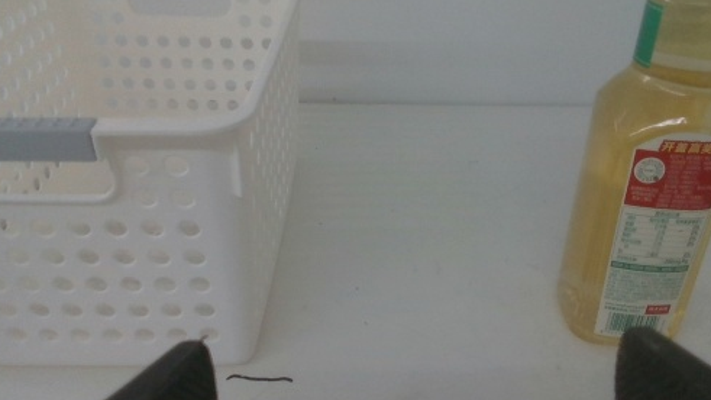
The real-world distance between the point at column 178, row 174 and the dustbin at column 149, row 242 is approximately 1.5 in.
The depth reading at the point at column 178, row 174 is 10.3 in.
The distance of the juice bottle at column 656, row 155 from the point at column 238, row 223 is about 7.0 in.
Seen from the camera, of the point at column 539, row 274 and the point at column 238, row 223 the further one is the point at column 539, row 274.
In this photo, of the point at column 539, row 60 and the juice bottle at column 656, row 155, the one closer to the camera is the juice bottle at column 656, row 155.
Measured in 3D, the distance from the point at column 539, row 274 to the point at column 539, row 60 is 11.0 in.
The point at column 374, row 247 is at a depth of 16.7 in.
